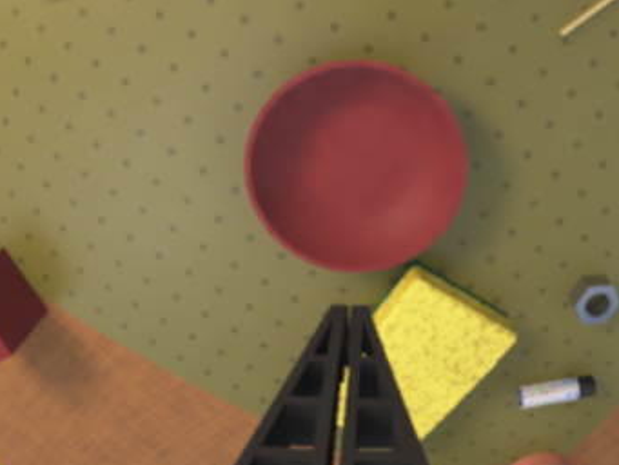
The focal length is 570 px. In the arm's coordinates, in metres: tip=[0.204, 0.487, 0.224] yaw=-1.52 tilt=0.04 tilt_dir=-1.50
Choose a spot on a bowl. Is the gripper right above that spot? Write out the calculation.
Bowl: at (356, 166)
Spot straight below the gripper: (355, 182)
Gap right in the picture ≈ 0.001 m
Gap up in the picture ≈ 0.009 m
Picture right, in the arm's axes = (cos(yaw), sin(yaw)) = (cos(-1.52), sin(-1.52)) = (0.051, -0.999)
Picture up, in the arm's axes = (-sin(yaw), cos(yaw)) = (0.999, 0.051)
Move = gap right × picture right + gap up × picture up = 0.001 × (0.051, -0.999) + 0.009 × (0.999, 0.051) = (0.009, -0.001) m
New position = tip + move = (0.204, 0.487) + (0.009, -0.001) = (0.213, 0.486) m
Length of the move = √(0.009² + (-0.001)²) = 0.009 m
Lined up (within 0.02 m)? 0.009 < 0.02, so yes
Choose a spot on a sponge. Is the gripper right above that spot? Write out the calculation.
Sponge: at (436, 342)
Spot straight below the gripper: (355, 182)
Gap right in the picture ≈ 0.044 m
Gap up in the picture ≈ -0.084 m
Picture right, in the arm's axes = (cos(yaw), sin(yaw)) = (cos(-1.52), sin(-1.52)) = (0.051, -0.999)
Picture up, in the arm's axes = (-sin(yaw), cos(yaw)) = (0.999, 0.051)
Move = gap right × picture right + gap up × picture up = 0.044 × (0.051, -0.999) + (-0.084) × (0.999, 0.051) = (-0.082, -0.048) m
New position = tip + move = (0.204, 0.487) + (-0.082, -0.048) = (0.122, 0.439) m
Length of the move = √((-0.082)² + (-0.048)²) = 0.095 m
Lined up (within 0.02 m)? 0.095 ≥ 0.02, so no
